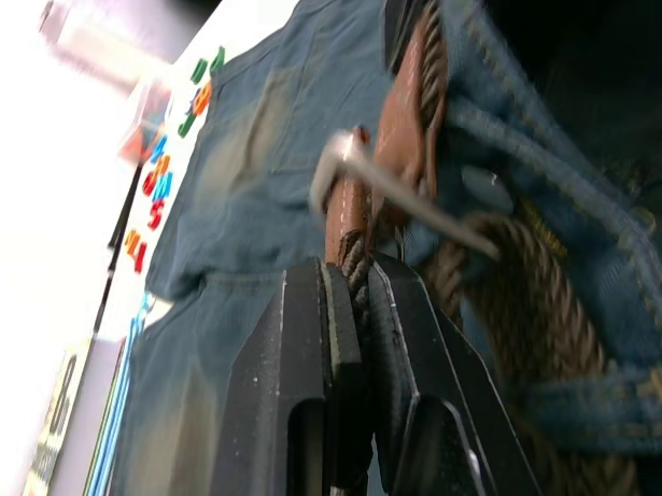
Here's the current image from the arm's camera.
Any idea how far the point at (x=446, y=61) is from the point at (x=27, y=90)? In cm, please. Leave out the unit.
75.5
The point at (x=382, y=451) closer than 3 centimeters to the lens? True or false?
false
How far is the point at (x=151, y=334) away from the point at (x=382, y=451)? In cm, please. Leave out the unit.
39.2
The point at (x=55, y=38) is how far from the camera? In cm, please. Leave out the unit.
65.1
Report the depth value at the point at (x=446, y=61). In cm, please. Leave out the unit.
9.9
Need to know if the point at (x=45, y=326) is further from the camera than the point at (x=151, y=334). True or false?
true
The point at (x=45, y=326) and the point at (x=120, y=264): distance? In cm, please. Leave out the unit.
12.5
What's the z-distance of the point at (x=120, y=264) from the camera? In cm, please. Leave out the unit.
61.9
